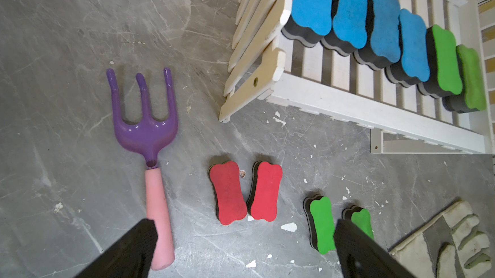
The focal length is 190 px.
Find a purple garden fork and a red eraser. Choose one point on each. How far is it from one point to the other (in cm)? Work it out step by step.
Purple garden fork: at (145, 137), depth ~ 23.3 cm
Red eraser: at (222, 173), depth ~ 24.5 cm
Offset in the image plane ~ 10.4 cm
Depth offset = 24.5 - 23.3 = 1.2 cm
Straight-line distance = sqrt(offset in the image plane**2 + depth offset**2) = sqrt(10.4**2 + 1.2**2) = 10.5 cm
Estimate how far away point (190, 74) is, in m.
0.271
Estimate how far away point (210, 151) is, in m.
0.263
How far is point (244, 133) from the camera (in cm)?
28.2
